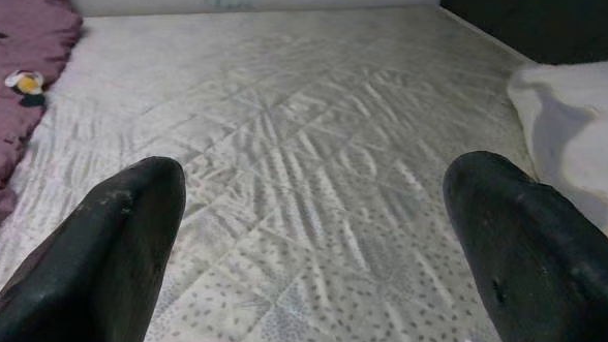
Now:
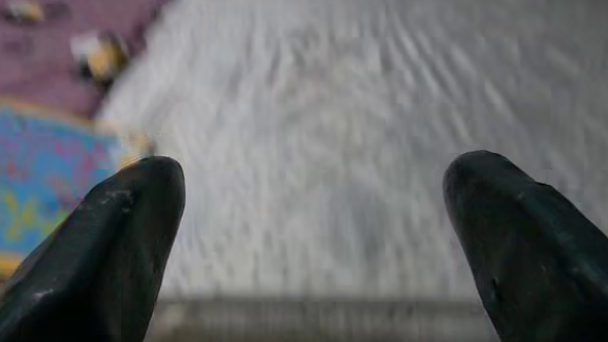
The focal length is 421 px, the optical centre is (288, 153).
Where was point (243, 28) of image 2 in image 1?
[121, 158]
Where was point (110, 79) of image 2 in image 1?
out of view
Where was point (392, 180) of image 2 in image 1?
out of view
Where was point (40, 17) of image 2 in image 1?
out of view
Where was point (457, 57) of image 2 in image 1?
[326, 184]
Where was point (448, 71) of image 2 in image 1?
[317, 208]
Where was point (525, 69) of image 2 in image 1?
[384, 196]
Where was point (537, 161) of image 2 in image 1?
[387, 328]
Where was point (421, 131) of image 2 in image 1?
[291, 302]
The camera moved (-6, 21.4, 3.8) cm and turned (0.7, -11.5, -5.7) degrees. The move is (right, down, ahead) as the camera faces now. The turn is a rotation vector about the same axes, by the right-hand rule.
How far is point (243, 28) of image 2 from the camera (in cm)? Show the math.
Same point in image 1: (121, 158)
Lens distortion: small
Without the rotation = (121, 158) rotated by (-0.7, 11.5, 5.7) degrees = (213, 151)
Disparity in y = 151 − 28 = 123 px
Pixels from centre = 151 − 153 = -2 px
Depth = (focal length × move down − pixels from centre × move ahead) / disparity = (421 × 21.4 − (-2) × 3.8) / 123 = (9009.4 − (-7.6)) / 123 = 9017 / 123 = 73.3 cm
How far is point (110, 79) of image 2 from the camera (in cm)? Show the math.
Same point in image 1: out of view, so can't triangulate
Depth ≈ 57.0 cm
